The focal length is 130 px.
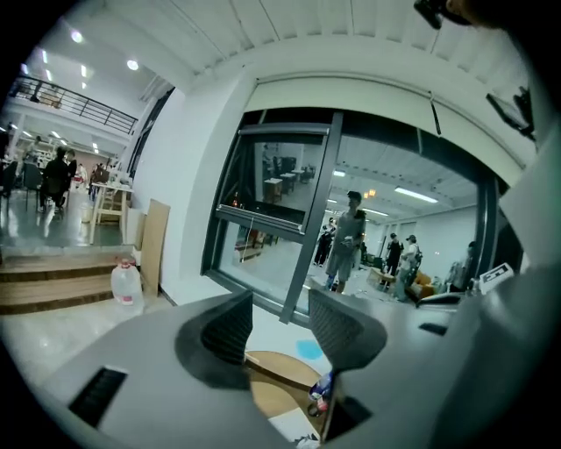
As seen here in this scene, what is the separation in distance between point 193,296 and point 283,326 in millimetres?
766

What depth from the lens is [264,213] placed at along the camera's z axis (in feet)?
3.449

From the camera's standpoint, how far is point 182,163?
996 mm

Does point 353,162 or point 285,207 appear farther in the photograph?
point 353,162

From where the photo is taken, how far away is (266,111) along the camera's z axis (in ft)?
3.466

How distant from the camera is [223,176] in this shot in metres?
1.134

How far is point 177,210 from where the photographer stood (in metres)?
0.978

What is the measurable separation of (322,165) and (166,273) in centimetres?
171.3

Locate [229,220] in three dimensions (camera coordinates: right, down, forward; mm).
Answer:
(-455, -58, 1118)

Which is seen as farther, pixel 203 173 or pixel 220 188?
pixel 220 188

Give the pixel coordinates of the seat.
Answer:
(272, 394)

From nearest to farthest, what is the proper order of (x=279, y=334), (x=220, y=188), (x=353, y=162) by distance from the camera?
(x=279, y=334)
(x=220, y=188)
(x=353, y=162)

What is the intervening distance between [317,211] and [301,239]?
22.2cm

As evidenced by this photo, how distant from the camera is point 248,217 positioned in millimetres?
1045

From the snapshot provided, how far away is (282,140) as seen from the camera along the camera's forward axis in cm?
100.6

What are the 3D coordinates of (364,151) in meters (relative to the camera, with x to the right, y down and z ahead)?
(1.669, -1.526, 2.186)

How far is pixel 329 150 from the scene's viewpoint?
0.817m

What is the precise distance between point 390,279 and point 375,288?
0.485 metres
